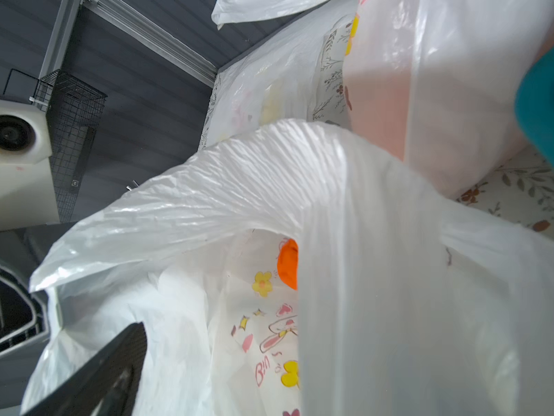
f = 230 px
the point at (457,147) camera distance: 0.18 metres
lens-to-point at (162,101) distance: 0.68 metres
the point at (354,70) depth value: 0.19 metres
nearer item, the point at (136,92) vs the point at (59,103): The point at (59,103)
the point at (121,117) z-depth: 0.61 metres
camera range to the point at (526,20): 0.12 metres
